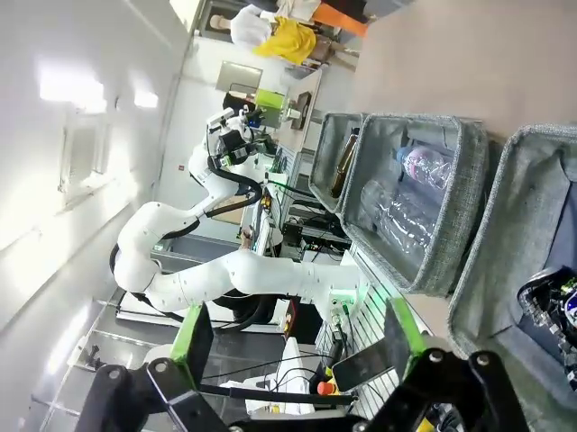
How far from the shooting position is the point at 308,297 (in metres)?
0.942

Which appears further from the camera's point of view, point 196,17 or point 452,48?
point 196,17

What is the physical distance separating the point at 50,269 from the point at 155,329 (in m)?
1.615

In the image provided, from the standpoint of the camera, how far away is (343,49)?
9.901 ft

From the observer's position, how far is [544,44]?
0.269m

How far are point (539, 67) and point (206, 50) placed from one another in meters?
5.352

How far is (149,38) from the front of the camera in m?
3.119

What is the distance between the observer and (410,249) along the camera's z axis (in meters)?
0.500

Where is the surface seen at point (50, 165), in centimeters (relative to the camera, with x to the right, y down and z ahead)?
(-183.2, -44.0, 201.4)

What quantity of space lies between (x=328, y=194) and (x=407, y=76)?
373 millimetres

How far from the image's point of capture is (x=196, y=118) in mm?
4885

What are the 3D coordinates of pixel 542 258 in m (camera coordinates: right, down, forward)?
(0.258, 0.037, 0.259)

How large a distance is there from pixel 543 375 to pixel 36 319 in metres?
3.078

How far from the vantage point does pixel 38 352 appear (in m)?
2.071

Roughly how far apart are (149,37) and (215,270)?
349.9 centimetres

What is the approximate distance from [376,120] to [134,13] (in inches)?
130.16

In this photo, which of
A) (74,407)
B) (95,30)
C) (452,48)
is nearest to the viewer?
(452,48)

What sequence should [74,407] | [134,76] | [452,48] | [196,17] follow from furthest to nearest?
[196,17], [134,76], [74,407], [452,48]

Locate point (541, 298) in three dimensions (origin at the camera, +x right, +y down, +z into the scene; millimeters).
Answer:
(236, 71, 234)

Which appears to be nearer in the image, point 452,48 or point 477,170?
point 477,170

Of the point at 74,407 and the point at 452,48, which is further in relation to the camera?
the point at 74,407

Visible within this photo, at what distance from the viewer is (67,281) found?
2556 millimetres

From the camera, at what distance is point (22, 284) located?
6.029 ft
